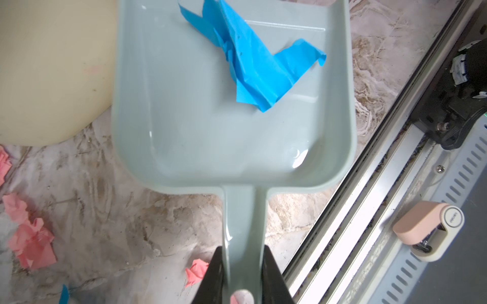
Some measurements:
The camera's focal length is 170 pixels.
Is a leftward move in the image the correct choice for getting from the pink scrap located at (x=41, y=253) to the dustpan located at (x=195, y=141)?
no

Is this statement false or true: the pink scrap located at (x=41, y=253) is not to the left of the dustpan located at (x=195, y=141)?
false

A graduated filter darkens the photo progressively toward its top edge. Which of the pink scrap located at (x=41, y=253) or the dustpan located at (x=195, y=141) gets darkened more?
the dustpan

